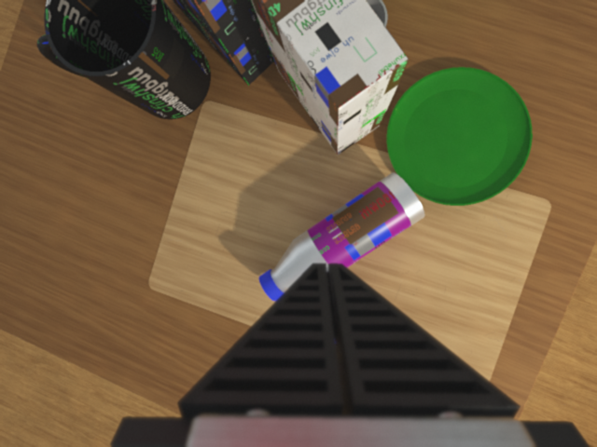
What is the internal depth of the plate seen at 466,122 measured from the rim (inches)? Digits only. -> 0.3
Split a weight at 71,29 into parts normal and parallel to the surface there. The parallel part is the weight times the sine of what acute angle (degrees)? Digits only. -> 90
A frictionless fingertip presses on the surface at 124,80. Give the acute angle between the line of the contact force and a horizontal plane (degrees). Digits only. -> 0
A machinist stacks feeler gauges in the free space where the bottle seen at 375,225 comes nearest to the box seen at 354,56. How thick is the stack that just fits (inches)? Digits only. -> 1.9
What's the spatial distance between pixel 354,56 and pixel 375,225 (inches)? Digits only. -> 5.7
